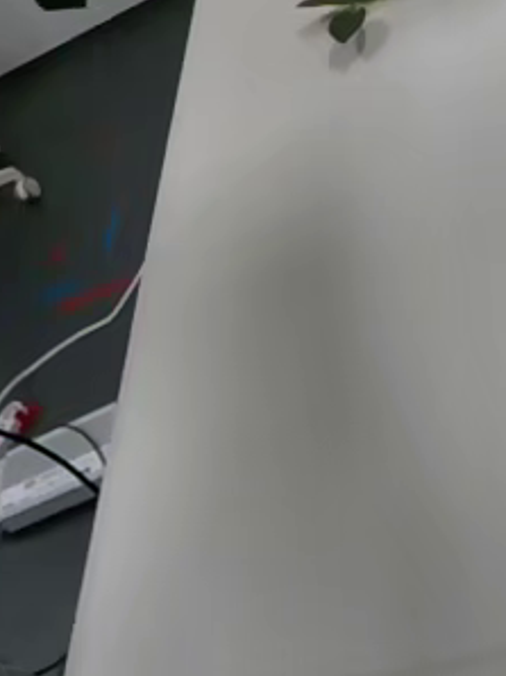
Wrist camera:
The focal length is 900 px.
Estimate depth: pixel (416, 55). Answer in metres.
Roughly 0.548 metres from the viewpoint.
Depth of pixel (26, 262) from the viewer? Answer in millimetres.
2230 millimetres.
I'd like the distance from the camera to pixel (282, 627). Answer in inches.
The camera is 15.2 inches from pixel (282, 627).
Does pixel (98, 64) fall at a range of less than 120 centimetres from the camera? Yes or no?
No.
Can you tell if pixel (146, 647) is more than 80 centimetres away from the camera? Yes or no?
No.
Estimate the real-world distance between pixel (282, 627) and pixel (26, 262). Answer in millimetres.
Best guess: 1954 millimetres.
